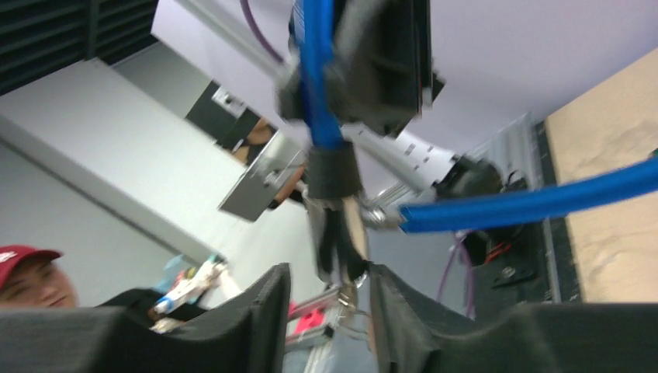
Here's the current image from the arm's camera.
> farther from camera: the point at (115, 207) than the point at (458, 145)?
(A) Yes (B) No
(A) Yes
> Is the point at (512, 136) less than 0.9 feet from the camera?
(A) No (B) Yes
(A) No
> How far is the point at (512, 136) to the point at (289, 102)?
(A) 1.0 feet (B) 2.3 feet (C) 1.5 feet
(B) 2.3 feet
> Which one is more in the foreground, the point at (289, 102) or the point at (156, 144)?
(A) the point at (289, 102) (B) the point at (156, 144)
(A) the point at (289, 102)
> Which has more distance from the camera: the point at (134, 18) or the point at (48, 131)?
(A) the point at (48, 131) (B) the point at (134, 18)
(B) the point at (134, 18)
